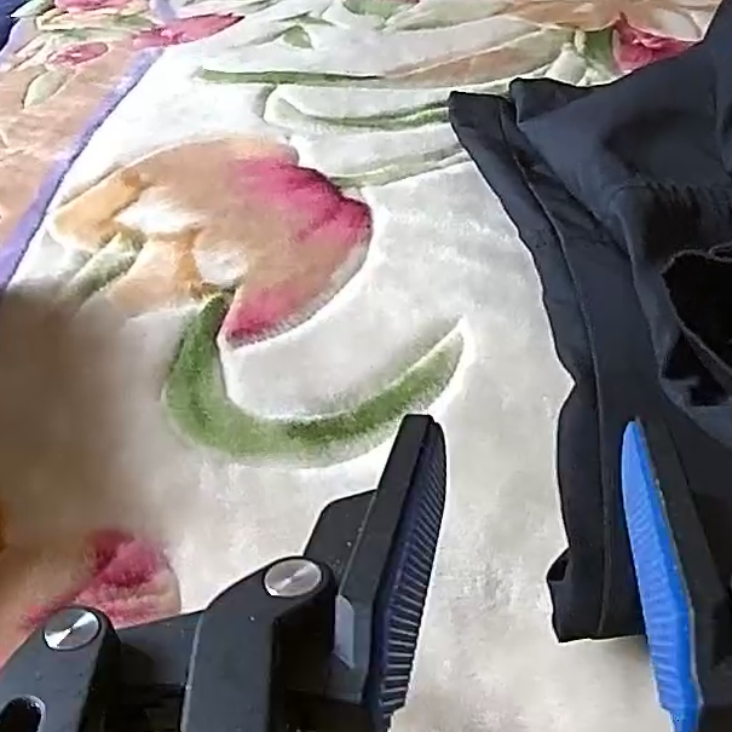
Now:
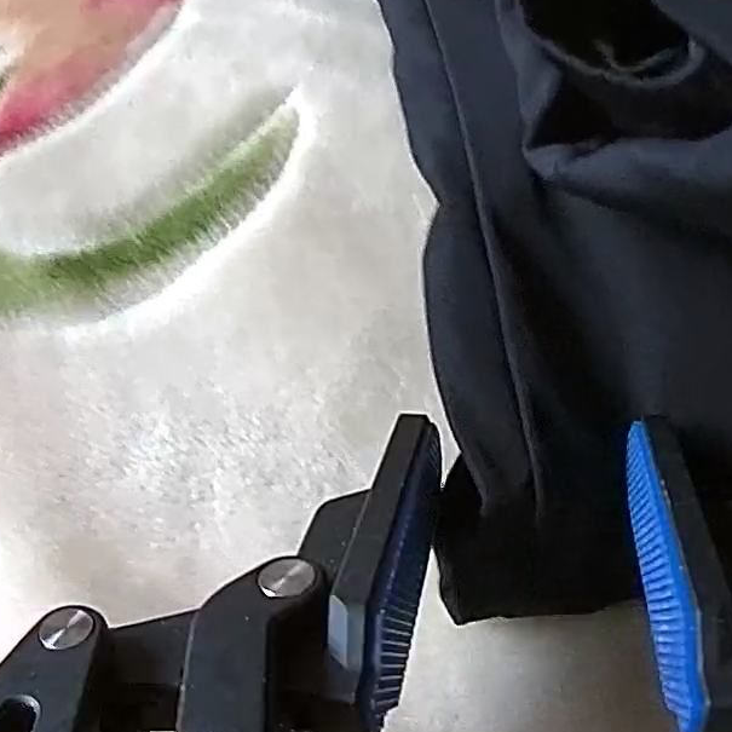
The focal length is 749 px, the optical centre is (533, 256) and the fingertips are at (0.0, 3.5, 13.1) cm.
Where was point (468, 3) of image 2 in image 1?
[600, 258]
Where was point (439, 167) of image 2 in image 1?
[574, 363]
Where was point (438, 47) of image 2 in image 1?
[575, 289]
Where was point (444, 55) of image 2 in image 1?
[579, 294]
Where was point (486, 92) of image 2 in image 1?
[612, 323]
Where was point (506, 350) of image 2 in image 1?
[601, 468]
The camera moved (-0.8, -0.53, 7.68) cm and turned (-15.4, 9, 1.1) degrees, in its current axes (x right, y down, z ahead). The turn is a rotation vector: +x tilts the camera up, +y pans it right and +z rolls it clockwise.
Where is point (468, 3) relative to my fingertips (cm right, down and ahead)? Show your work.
Match in image 1: (600, 258)
Lens distortion: too large to triangulate
Depth by eye ≈ 17.6 cm
Right of the camera ≈ -1.6 cm
Down from the camera ≈ -6.2 cm
Offset = (right, down, depth) - fingertips = (-1.6, -6.2, 17.6) - (0.0, 3.5, 13.1) = (-1.6, -9.7, 4.5) cm
Would the fingertips close on that exact spot? no
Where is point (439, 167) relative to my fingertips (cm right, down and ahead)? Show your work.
Match in image 1: (574, 363)
Lens distortion: too large to triangulate
Depth by eye ≈ 14.6 cm
Right of the camera = (x - centre x) · depth / focal length = (439 - 533) · 14.6 / 749 = -1.8 cm
Down from the camera = (y - centre y) · depth / focal length = (167 - 256) · 14.6 / 749 = -1.7 cm
Offset = (right, down, depth) - fingertips = (-1.8, -1.7, 14.6) - (0.0, 3.5, 13.1) = (-1.8, -5.2, 1.5) cm
Would the fingertips close on that exact spot? no
